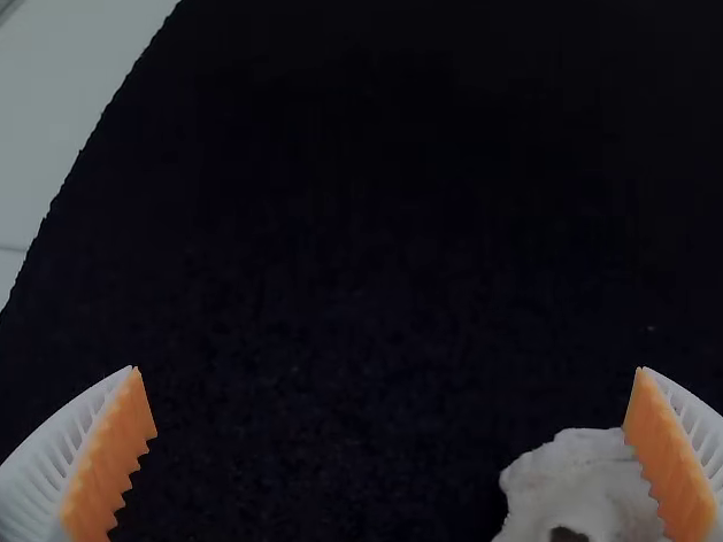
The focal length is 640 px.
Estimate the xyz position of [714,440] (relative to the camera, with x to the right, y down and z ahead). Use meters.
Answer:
(0.067, 0.032, 0.100)

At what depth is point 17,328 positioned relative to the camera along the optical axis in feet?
0.86

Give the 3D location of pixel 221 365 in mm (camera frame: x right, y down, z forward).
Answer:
(-60, 40, 262)

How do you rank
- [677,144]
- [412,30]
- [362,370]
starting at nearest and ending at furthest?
[362,370] < [677,144] < [412,30]

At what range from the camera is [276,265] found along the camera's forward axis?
11.63 inches

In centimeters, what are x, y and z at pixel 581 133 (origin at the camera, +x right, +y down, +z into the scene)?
(13.9, -8.9, 37.7)

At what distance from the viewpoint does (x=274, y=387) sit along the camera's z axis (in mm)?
258

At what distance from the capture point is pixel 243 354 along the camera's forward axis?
0.873 feet

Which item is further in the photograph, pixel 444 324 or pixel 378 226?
pixel 378 226

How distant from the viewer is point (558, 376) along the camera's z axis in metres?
0.27

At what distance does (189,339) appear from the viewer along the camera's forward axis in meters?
0.27

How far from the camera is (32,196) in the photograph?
320 millimetres

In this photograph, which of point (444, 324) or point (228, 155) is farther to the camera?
point (228, 155)

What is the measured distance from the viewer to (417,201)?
1.072 feet

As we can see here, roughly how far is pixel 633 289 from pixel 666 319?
0.079ft

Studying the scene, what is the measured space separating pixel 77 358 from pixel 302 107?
20.0cm

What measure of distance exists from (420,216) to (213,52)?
0.654 feet

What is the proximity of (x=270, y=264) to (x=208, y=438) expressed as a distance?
0.299 feet

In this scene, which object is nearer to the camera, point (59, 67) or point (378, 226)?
point (378, 226)

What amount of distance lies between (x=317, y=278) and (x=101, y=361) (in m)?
0.11

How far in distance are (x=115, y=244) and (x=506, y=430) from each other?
20.6cm

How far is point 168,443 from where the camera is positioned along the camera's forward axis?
23.8 cm

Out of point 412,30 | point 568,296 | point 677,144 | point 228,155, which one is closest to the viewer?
point 568,296
